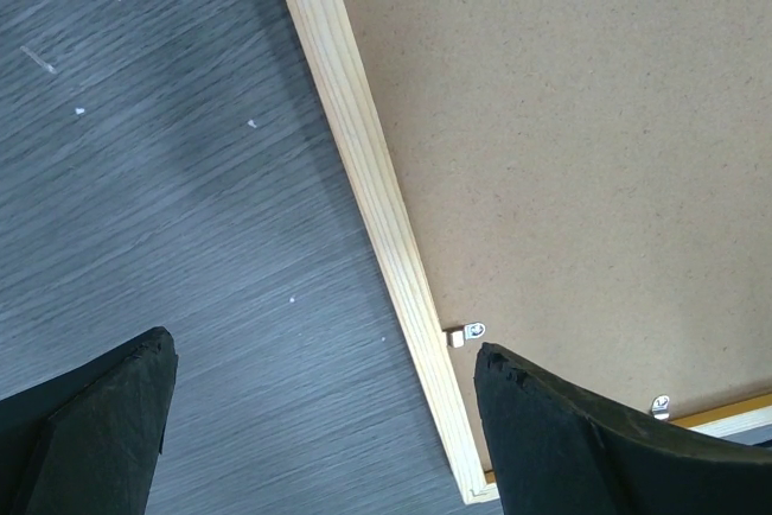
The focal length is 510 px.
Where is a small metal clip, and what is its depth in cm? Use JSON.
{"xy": [465, 332], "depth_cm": 22.8}
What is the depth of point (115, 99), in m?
0.17
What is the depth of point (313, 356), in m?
0.23
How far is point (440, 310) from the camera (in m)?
0.22
